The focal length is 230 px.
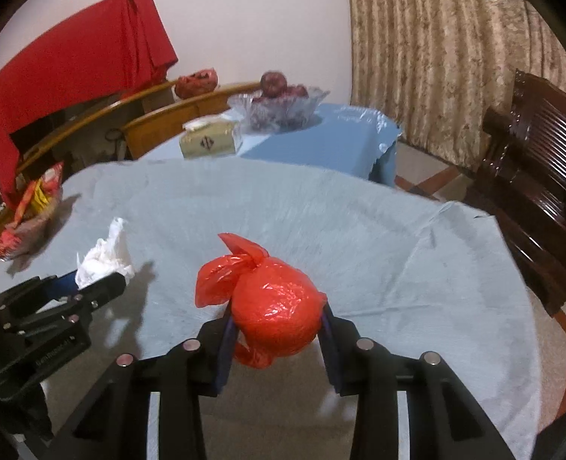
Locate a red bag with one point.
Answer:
(274, 305)

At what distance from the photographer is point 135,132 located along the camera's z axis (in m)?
0.883

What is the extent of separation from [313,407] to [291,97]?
59.2 centimetres

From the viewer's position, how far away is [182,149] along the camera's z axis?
16.85 inches

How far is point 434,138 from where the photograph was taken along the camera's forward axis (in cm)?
153.8

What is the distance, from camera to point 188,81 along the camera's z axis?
0.974m

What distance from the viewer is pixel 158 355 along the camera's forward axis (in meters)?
0.151

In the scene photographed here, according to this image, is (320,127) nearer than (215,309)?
No

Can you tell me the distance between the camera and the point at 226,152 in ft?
1.411

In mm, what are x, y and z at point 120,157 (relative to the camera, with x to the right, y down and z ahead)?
(-979, -457, 1104)

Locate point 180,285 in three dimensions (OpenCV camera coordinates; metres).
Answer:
(-0.101, 0.054, 0.206)

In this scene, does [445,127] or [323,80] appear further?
[323,80]

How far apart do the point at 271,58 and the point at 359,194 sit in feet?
5.639

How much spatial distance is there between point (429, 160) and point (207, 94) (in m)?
1.650

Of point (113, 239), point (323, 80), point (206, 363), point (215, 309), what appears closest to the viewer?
point (206, 363)

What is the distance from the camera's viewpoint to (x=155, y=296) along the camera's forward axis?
0.197m

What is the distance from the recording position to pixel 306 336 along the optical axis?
92 millimetres
